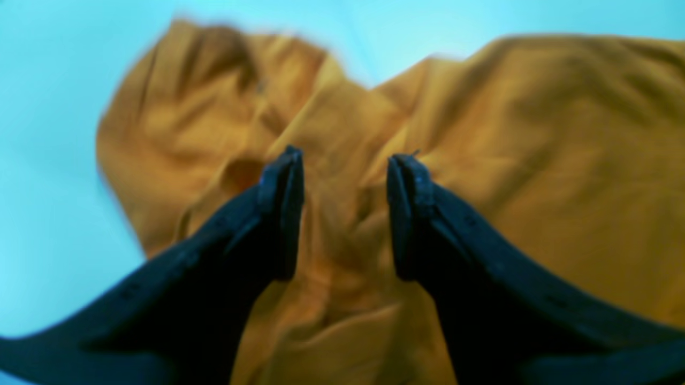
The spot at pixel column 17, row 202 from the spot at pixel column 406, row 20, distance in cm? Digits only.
28.4
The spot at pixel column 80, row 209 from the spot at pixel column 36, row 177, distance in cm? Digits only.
3.5
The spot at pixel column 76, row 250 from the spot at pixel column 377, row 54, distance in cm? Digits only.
23.0
